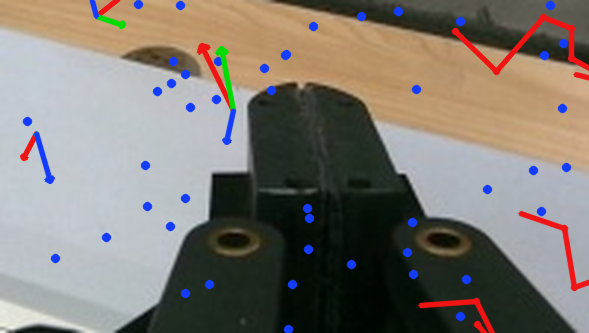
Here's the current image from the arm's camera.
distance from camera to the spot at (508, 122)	33 cm
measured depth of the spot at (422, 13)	141 cm
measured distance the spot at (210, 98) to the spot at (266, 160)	22 cm
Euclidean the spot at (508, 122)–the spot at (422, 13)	114 cm
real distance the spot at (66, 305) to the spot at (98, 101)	10 cm
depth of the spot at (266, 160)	9 cm
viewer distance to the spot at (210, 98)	30 cm
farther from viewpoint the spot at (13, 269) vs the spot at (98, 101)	The spot at (98, 101)
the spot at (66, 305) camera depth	23 cm
